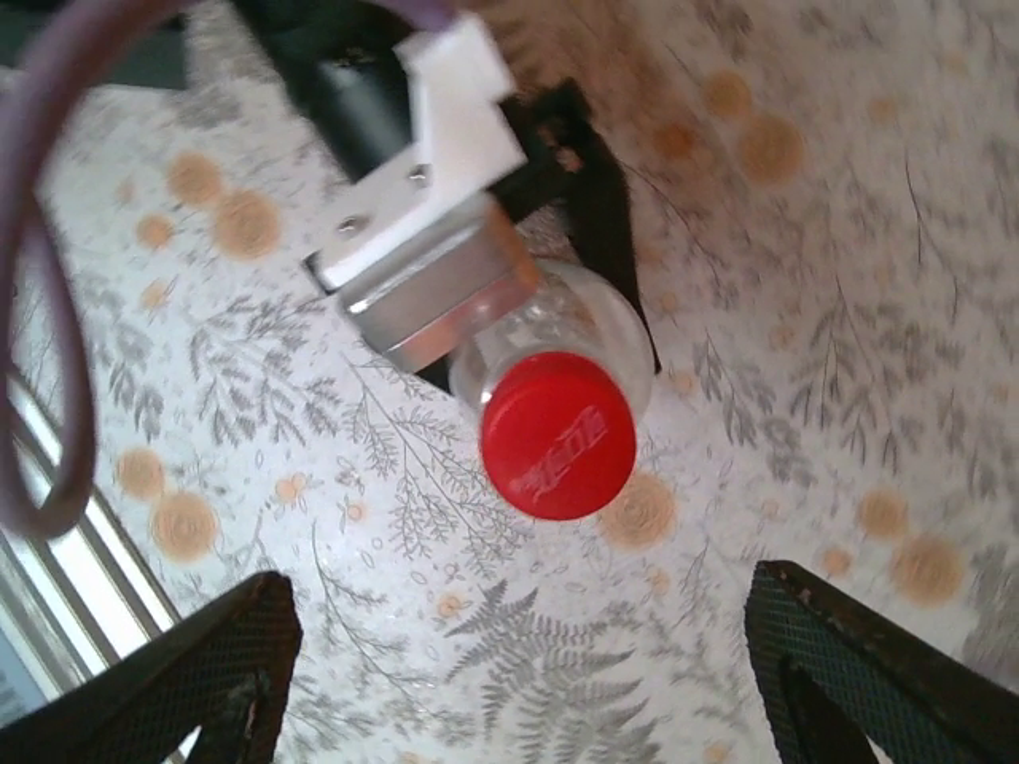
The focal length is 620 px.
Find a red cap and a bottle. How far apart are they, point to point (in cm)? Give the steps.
Red cap: at (558, 420), depth ≈ 11.7 cm
Bottle: at (553, 381), depth ≈ 11.6 cm
Difference in the image plane ≈ 0.8 cm
Depth difference = 11.7 - 11.6 = 0.1 cm
Total distance = √(difference in the image plane² + depth difference²) = √(0.8² + 0.1²) = 0.8 cm
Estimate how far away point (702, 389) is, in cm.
35.6
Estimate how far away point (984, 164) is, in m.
0.350
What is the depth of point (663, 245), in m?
0.355
